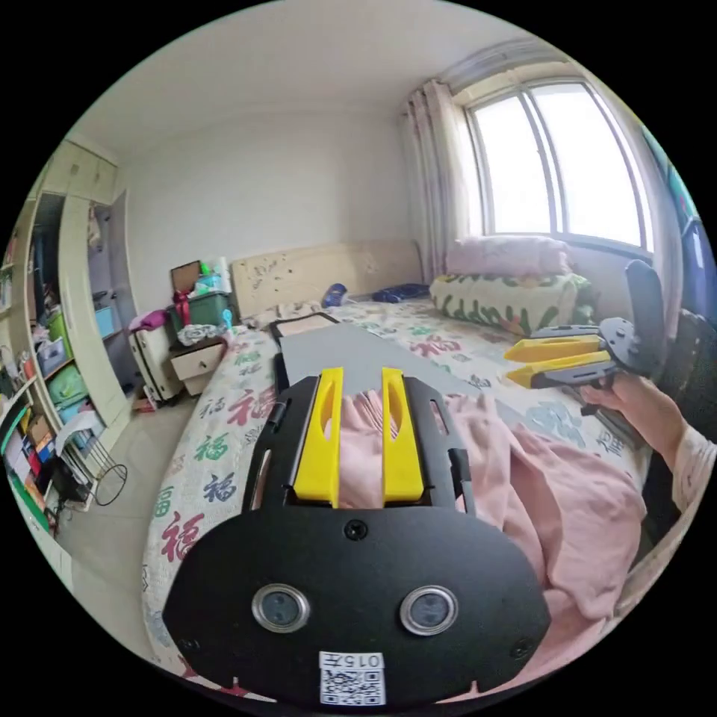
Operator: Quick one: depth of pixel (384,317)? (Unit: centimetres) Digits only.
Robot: 148.6
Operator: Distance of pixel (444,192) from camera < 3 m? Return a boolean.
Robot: True
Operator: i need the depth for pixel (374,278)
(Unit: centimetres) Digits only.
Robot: 233.3
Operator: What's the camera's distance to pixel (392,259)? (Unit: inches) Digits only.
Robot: 92.1
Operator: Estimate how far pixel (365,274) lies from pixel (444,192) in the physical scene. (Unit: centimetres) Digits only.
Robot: 125.7
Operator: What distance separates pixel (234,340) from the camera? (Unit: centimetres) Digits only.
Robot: 145.3
